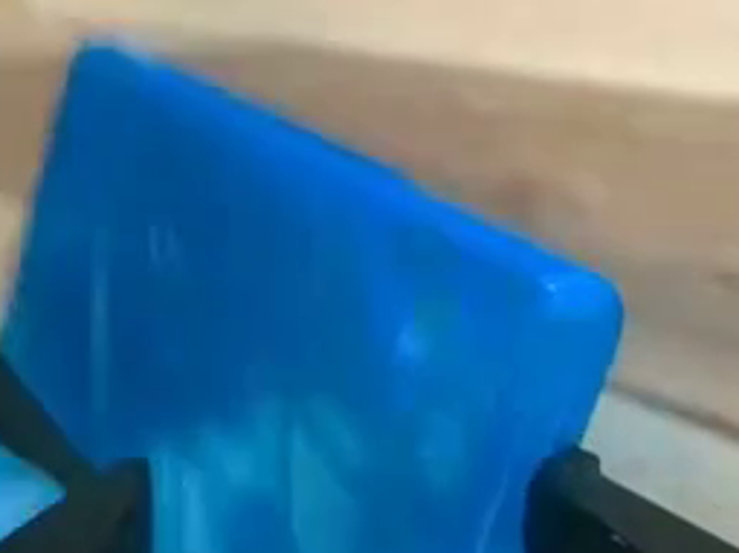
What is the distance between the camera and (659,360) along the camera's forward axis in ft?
0.47

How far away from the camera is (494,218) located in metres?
0.17

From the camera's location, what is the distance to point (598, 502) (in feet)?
0.30

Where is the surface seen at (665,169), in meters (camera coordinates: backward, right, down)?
(-0.147, 0.043, -0.016)

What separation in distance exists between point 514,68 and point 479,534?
0.280 ft

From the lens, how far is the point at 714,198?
14.2 cm

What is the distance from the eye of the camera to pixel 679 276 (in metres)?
0.14

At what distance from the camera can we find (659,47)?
15.0 cm

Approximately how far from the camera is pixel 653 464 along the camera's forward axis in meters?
0.14

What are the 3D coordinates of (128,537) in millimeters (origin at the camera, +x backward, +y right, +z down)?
(-86, -23, 25)

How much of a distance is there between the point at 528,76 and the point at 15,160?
0.605 feet

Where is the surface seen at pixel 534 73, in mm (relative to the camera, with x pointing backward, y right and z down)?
(-165, 27, -34)

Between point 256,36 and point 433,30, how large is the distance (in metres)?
0.05

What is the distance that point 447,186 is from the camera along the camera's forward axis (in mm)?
173

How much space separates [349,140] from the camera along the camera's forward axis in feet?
0.63
